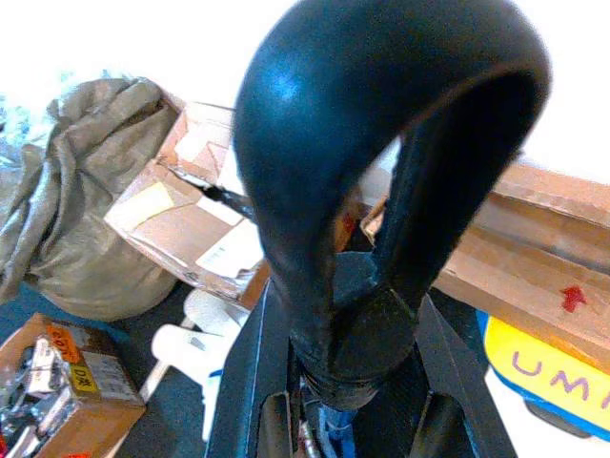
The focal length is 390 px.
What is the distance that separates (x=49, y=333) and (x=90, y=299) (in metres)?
0.166

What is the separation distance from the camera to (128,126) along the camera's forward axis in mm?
834

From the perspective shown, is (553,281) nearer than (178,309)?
Yes

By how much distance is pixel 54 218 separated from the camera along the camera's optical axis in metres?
0.773

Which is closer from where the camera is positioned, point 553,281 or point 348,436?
point 348,436

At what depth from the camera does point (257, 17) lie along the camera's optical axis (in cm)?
46.6

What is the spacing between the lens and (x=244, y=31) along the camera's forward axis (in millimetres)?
506

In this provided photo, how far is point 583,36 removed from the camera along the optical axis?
287 mm

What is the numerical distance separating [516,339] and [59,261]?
2.717ft

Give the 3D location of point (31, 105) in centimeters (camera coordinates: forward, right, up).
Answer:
(85.8, -60.3, 26.9)

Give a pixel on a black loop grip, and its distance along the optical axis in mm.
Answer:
(381, 143), 45 mm

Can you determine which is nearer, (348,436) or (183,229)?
(348,436)

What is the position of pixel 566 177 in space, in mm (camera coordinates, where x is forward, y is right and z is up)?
(429, 293, 54)

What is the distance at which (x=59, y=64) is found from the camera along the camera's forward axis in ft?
2.709

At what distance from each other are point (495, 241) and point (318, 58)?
17.40 inches

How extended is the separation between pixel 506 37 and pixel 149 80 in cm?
93.8

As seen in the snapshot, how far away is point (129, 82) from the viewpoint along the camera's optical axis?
0.832m

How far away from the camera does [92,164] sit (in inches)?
31.07
